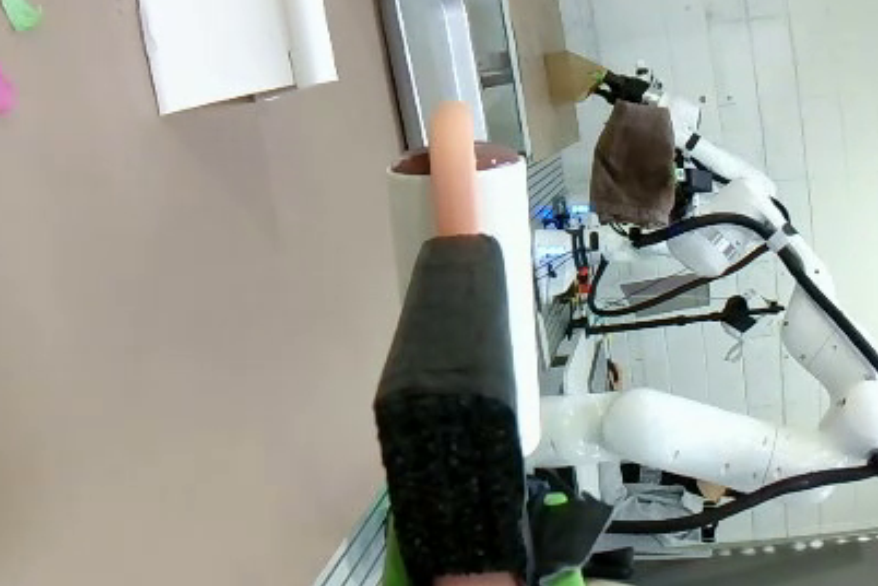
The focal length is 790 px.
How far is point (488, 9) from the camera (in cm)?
363.7
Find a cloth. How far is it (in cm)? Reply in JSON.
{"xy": [632, 169], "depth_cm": 100.1}
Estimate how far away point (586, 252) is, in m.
2.362
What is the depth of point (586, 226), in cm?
252.2
